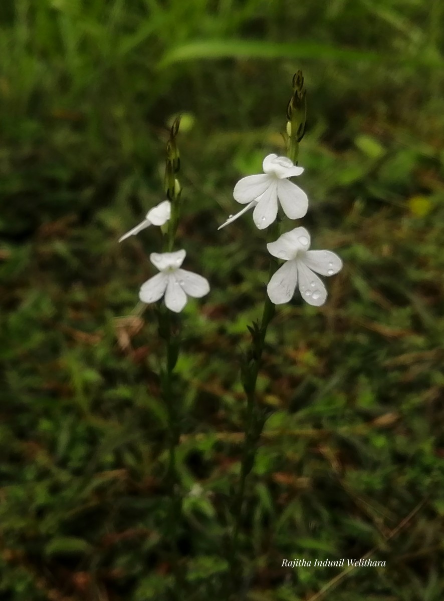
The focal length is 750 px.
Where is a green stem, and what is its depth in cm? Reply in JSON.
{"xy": [251, 422], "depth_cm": 13.2}
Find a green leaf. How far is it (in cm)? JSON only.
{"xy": [262, 51], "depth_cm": 23.6}
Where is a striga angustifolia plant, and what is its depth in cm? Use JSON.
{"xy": [191, 284], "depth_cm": 12.5}
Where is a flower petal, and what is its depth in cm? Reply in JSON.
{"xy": [266, 208], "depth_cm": 11.3}
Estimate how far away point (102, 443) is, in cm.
18.7
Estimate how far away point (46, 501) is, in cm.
17.8
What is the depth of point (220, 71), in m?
0.292
